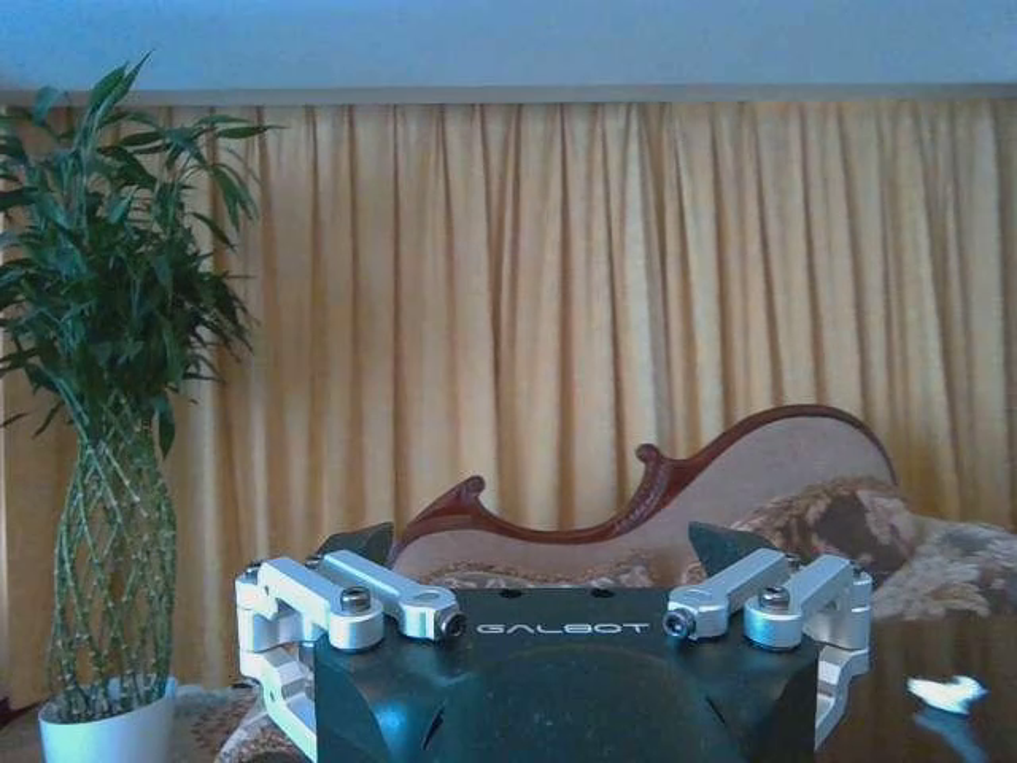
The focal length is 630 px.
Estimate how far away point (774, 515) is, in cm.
175.9
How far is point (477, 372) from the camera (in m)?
2.498
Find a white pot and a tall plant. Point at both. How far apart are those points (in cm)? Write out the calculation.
White pot: at (129, 738), depth: about 166.7 cm
Tall plant: at (118, 310), depth: about 169.9 cm
Offset across the image: about 115.4 cm
Depth offset = 169.9 - 166.7 = 3.2 cm
Straight-line distance = sqrt(offset across the image^2 + depth offset^2) = sqrt(115.4^2 + 3.2^2) = 115.4 cm
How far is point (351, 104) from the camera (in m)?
2.523
